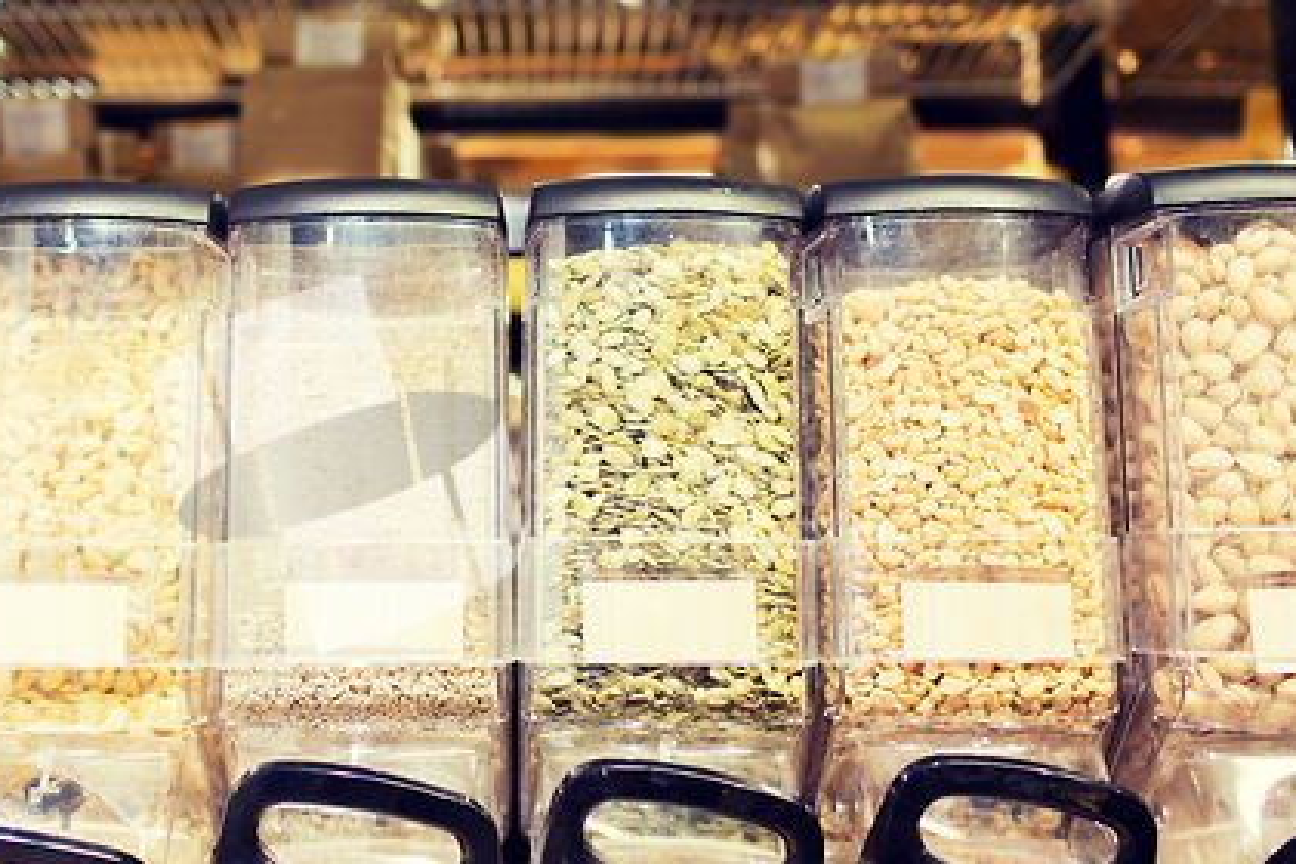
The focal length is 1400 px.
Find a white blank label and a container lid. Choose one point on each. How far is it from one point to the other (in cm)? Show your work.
White blank label: pixel (38, 624), depth: about 81.1 cm
Container lid: pixel (945, 195), depth: about 86.8 cm
Difference across the image: about 60.0 cm
Depth difference = 86.8 - 81.1 = 5.7 cm
Total distance = sqrt(difference across the image^2 + depth difference^2) = sqrt(60.0^2 + 5.7^2) = 60.3 cm
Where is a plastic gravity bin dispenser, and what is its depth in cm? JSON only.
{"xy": [961, 492], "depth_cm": 81.9}
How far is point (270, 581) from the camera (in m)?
0.829
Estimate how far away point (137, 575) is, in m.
0.819
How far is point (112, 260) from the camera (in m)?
0.875
